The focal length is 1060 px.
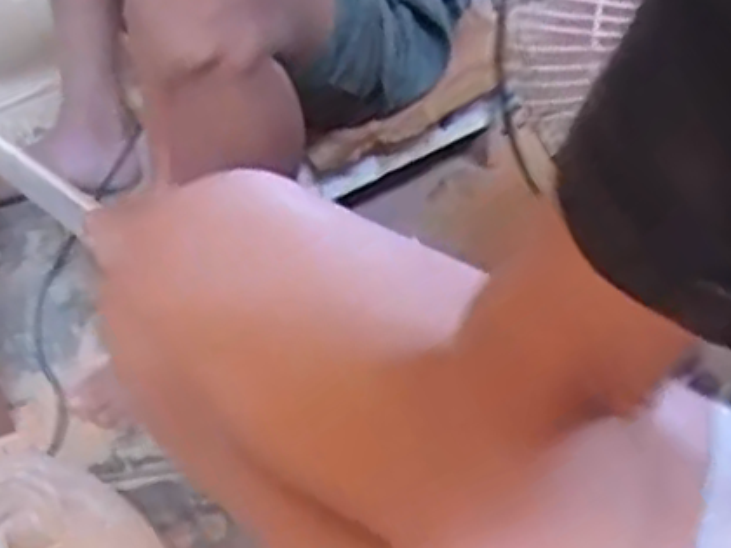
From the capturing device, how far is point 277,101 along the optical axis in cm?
86.9

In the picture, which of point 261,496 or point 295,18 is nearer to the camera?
point 261,496

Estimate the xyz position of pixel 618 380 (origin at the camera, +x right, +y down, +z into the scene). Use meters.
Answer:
(0.078, 0.033, 0.334)

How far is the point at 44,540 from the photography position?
87.5 cm

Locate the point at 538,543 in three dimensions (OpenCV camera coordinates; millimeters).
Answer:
(54, 84, 330)

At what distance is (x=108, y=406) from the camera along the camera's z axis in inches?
41.18

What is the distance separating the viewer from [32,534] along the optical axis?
877mm

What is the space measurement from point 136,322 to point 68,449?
669mm

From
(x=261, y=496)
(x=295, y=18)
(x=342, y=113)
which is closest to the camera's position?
(x=261, y=496)

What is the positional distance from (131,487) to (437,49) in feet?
1.800

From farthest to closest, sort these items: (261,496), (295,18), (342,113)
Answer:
(342,113) > (295,18) > (261,496)

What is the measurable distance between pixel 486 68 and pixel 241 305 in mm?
850

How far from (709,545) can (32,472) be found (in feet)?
2.164

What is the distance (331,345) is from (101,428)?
681 millimetres

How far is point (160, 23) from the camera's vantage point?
2.495ft

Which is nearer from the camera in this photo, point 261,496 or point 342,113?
point 261,496

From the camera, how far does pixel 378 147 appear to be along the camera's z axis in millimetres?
1173

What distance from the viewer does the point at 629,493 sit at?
0.376 meters

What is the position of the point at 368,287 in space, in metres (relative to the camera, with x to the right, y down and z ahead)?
(0.001, 0.006, 0.428)

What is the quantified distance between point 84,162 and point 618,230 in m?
1.112

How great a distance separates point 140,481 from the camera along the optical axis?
975 mm

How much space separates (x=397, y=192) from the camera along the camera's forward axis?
4.378 feet
